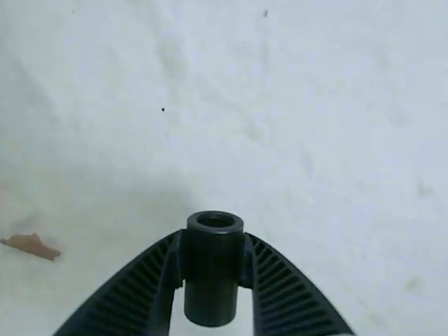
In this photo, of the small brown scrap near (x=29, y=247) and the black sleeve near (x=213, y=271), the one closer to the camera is the black sleeve.
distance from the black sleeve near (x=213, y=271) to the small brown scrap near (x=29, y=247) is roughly 8.9 centimetres
